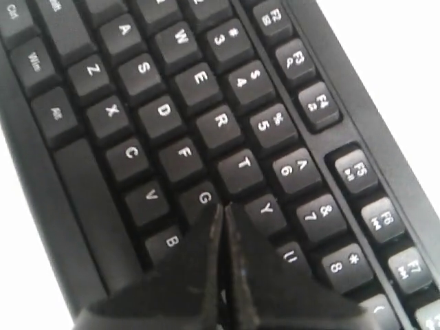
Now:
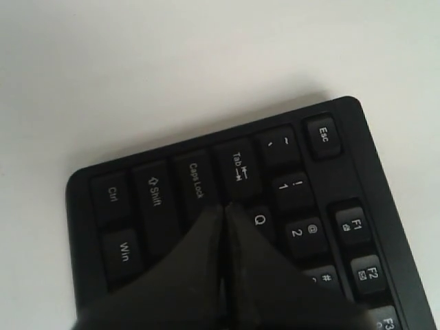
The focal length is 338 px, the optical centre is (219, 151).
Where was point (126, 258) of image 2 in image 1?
[39, 68]
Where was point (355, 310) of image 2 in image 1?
on the gripper
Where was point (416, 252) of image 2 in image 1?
[328, 20]
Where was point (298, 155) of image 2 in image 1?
out of view
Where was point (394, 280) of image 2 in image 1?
[299, 21]
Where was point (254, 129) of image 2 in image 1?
out of view
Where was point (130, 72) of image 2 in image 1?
out of view
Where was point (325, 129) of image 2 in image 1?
out of view
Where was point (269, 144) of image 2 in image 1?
out of view
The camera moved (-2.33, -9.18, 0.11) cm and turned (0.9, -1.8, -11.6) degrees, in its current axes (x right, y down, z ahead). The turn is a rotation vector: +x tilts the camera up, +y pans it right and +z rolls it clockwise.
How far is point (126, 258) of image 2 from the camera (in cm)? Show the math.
Match in image 1: (39, 68)
Lens distortion: small
With the camera's turn undone = (39, 68) rotated by (-0.9, 1.8, 11.6) degrees = (72, 42)
Parallax in y = 42 - 258 = -216 px
Pixels from centre = 42 - 151 = -109 px
Depth = (focal length * move down - pixels from centre * move ahead) / parallax = (338 * (-9.18) - (-109) * 0.11) / (-216) = (-3102.84 - (-11.99)) / (-216) = -3090.85 / (-216) = 14.3 cm
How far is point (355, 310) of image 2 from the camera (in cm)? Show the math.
Match in image 1: it moves with the camera, so can't triangulate
Estimated depth: about 5.4 cm
